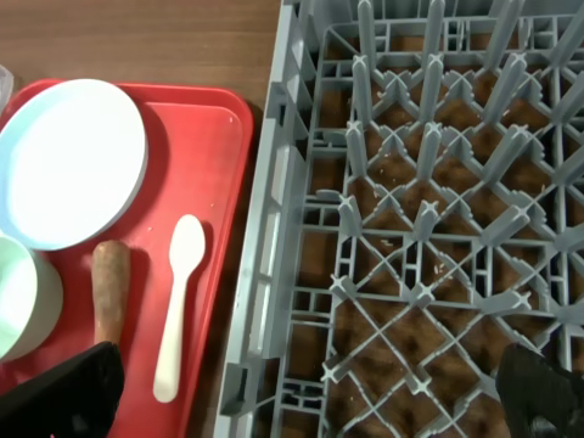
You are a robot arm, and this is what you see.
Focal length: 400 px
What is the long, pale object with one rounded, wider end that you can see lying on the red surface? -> It is a white spoon.
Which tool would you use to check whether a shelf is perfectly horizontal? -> A spirit level
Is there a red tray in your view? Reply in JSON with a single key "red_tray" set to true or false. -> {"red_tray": true}
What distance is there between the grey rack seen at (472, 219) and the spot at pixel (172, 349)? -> 26.9 centimeters or so.
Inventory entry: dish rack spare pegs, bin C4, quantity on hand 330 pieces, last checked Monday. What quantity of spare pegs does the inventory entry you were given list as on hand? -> 330 pieces
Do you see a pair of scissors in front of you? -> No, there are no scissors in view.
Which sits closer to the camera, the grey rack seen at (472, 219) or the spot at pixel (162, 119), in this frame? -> Closer: the grey rack seen at (472, 219)
